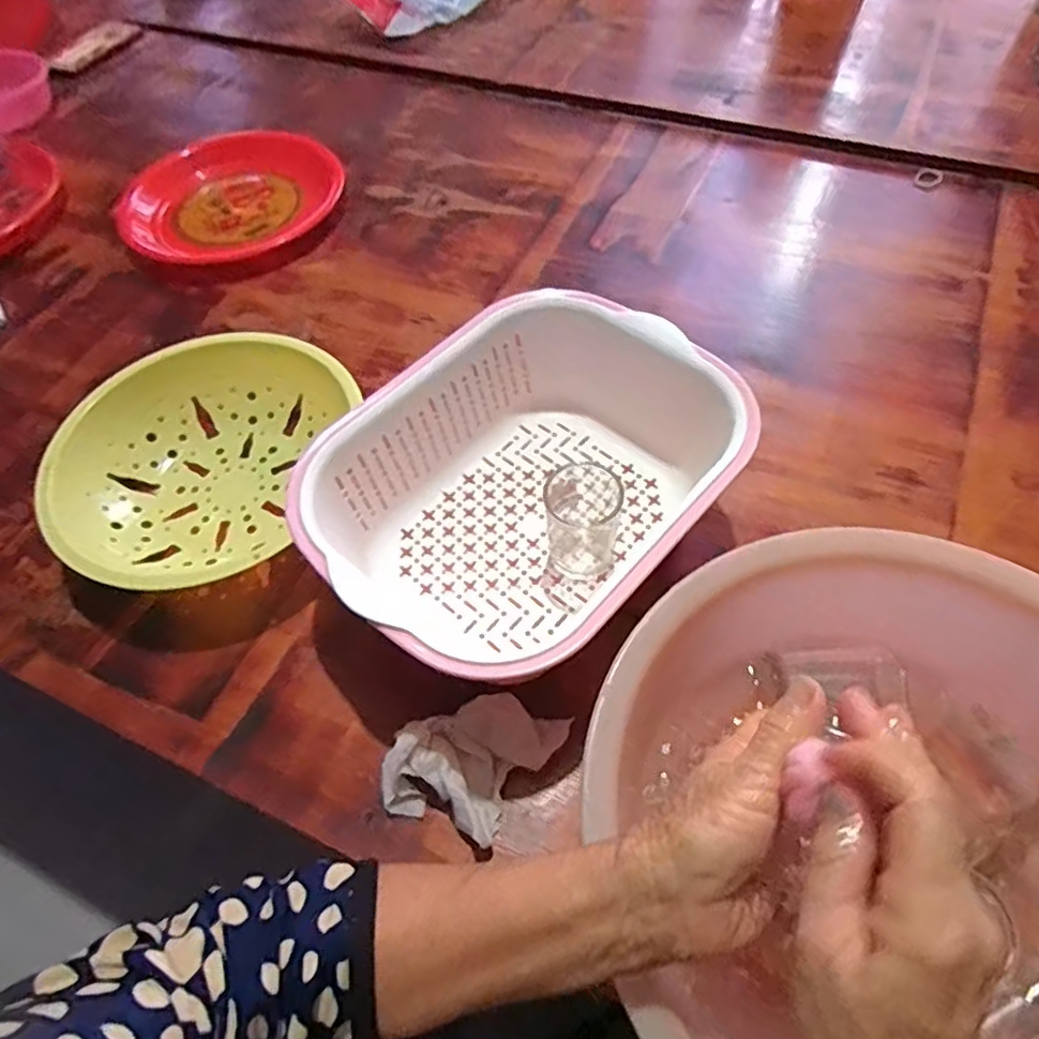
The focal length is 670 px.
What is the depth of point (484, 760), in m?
0.427
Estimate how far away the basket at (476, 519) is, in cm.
50.4
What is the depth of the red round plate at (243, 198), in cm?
80.3
